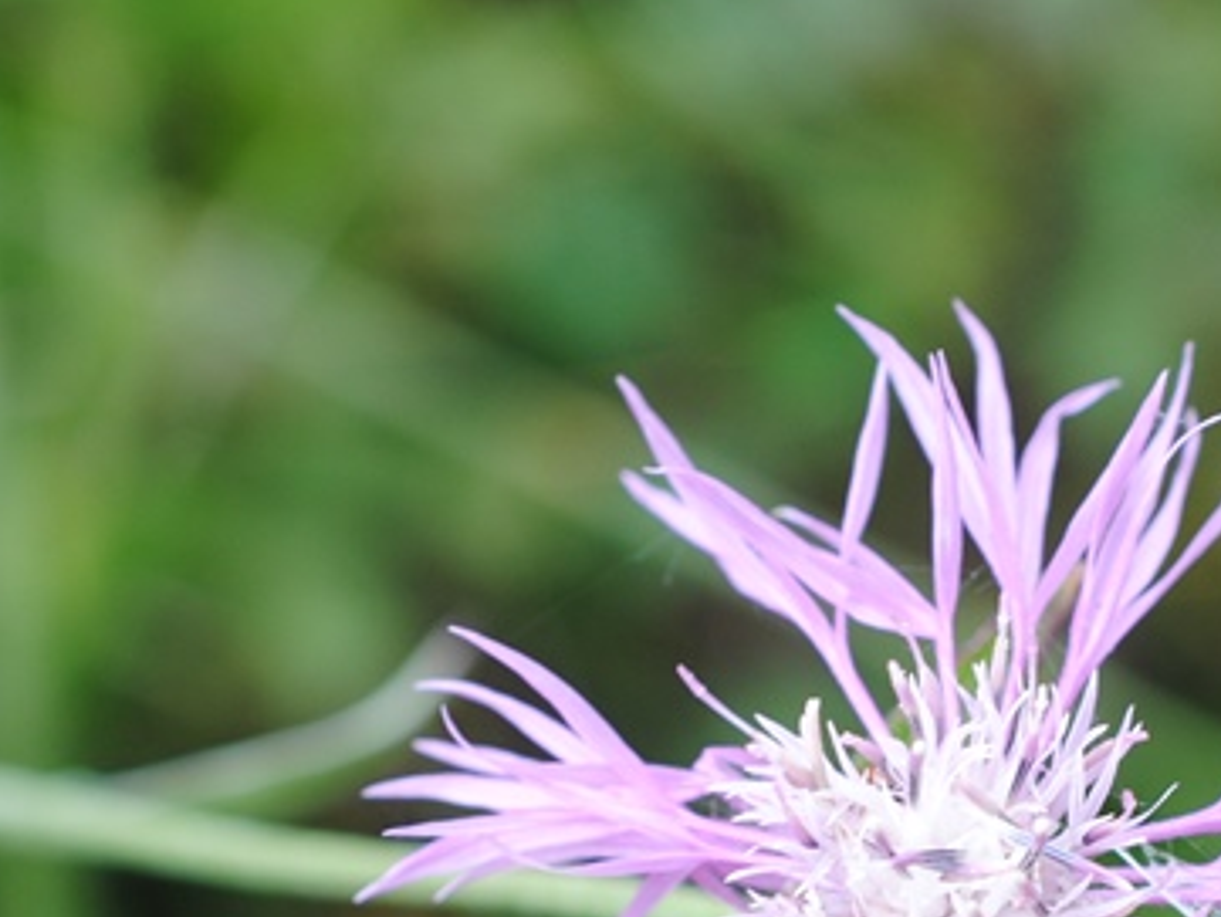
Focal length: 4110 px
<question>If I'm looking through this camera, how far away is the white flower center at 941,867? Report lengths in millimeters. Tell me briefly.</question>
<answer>150 millimetres.</answer>
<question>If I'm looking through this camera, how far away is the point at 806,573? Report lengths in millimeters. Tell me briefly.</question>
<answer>151 millimetres.</answer>
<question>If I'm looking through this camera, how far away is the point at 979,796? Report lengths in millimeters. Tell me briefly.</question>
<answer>153 millimetres.</answer>
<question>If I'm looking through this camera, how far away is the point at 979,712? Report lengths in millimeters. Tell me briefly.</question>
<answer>155 millimetres.</answer>
